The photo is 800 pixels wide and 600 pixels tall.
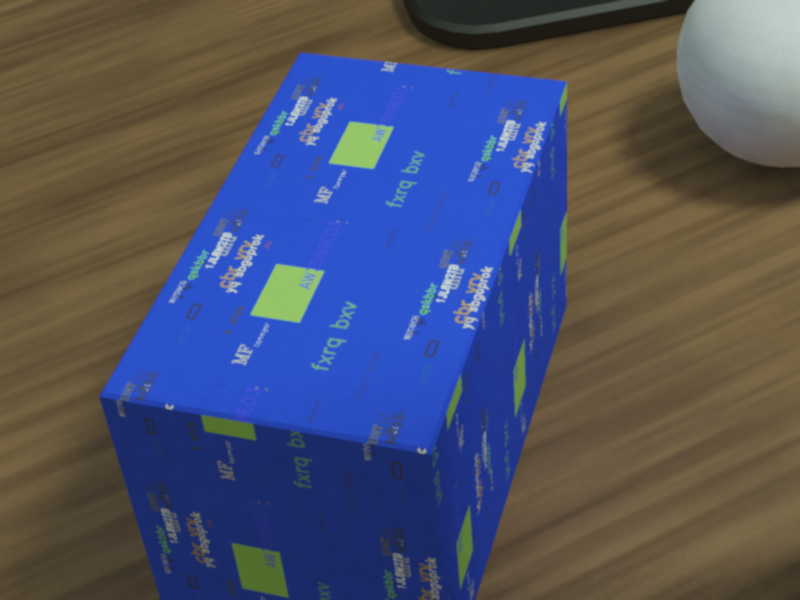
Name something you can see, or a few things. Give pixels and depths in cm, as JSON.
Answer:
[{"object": "box", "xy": [352, 340], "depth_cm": 32.0}]

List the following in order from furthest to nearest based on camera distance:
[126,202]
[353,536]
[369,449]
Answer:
1. [126,202]
2. [353,536]
3. [369,449]

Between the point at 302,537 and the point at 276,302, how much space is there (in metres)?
0.050

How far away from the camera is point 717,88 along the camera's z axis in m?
0.441

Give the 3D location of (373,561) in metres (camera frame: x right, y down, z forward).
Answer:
(-0.006, 0.055, 0.327)

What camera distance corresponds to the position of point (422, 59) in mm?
530

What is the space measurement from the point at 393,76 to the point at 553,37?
159 millimetres

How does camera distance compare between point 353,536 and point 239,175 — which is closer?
point 353,536

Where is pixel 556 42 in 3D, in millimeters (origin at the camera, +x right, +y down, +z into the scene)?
(54, -89, 532)

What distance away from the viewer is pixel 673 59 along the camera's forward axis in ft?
1.703

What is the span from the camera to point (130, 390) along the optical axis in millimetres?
314

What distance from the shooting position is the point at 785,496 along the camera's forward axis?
1.248ft

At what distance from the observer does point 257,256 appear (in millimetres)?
342

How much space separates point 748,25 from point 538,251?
0.106 meters

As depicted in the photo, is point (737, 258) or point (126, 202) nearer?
point (737, 258)

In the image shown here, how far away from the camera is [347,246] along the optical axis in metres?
0.342

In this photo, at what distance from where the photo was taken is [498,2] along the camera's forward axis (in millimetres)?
535

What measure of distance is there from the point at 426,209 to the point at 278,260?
0.036m
